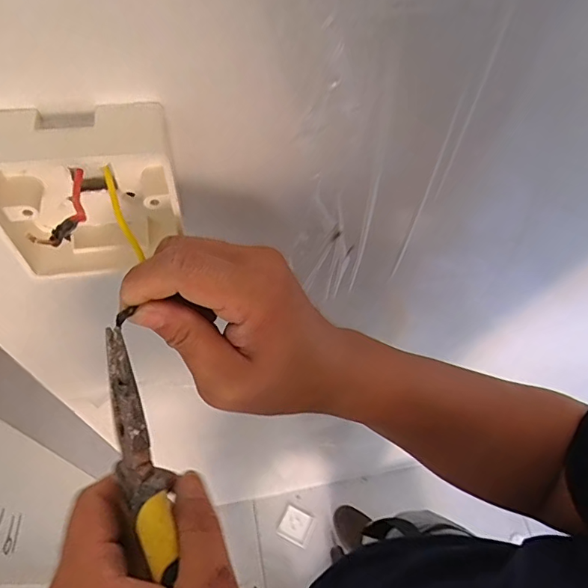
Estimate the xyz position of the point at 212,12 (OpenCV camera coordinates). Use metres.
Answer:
(-0.032, -0.110, 0.186)

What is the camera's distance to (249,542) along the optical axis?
1306mm

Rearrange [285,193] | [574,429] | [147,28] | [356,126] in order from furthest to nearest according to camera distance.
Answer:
[574,429] → [285,193] → [356,126] → [147,28]

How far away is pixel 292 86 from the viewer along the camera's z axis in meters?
0.216

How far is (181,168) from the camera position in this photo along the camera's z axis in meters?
0.254

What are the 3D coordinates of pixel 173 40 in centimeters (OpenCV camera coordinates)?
(-5.0, -10.5, 19.7)

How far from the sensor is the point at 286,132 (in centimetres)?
24.2

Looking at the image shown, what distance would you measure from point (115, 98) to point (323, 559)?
1.343m

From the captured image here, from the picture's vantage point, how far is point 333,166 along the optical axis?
10.71 inches

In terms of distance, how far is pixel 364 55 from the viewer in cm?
21.1

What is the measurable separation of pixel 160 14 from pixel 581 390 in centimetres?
131.4

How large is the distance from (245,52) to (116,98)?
63mm

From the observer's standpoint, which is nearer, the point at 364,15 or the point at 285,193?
the point at 364,15

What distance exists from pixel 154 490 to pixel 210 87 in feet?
0.596

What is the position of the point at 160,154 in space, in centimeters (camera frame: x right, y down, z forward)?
(-5.7, -6.0, 20.3)

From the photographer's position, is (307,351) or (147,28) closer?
(147,28)

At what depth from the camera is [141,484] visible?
212 mm

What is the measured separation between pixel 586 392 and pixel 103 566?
50.52 inches

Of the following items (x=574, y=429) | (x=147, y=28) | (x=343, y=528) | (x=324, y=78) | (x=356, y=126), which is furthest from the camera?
(x=343, y=528)

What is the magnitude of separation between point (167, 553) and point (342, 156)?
0.215 metres

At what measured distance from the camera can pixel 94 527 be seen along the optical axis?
0.680 ft

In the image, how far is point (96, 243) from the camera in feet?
0.883

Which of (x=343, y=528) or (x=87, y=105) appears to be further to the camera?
(x=343, y=528)
